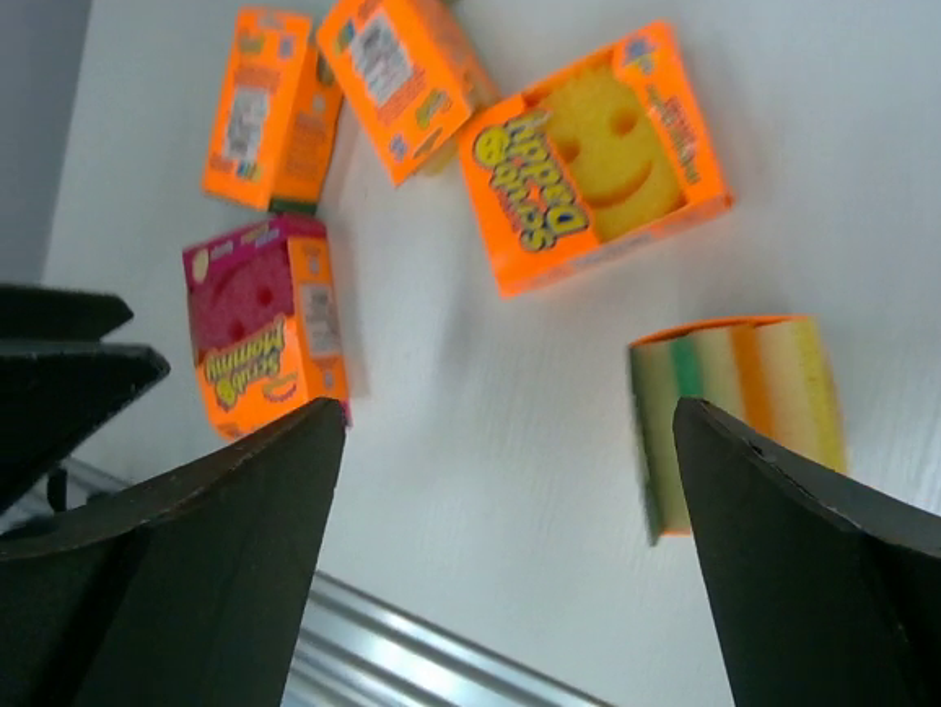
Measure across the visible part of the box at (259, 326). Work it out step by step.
Actual size ≈ 11.0 cm
Edges: (190, 336), (336, 316)
Apparent size = √((336 - 190)² + (336 - 316)²) = 147 px
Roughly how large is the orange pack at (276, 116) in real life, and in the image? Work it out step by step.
Actual size ≈ 13.1 cm
Edges: (258, 207), (298, 14)
Apparent size = √((298 - 258)² + (207 - 14)²) = 197 px
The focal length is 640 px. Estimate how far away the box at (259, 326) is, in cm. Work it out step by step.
Depth = focal length × actual size / apparent size = 640 × 11.0 / 147 = 47.9 cm
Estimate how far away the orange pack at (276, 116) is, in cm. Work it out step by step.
Depth = focal length × actual size / apparent size = 640 × 13.1 / 197 = 42.6 cm
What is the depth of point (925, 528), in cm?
7.5
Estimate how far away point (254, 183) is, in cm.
43.2
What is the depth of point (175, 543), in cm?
7.7
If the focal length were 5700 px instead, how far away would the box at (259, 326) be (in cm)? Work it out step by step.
Depth = focal length × actual size / apparent size = 5700 × 11.0 / 147 = 426.5 cm
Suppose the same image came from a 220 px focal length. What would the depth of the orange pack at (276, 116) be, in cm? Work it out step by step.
Depth = focal length × actual size / apparent size = 220 × 13.1 / 197 = 14.6 cm
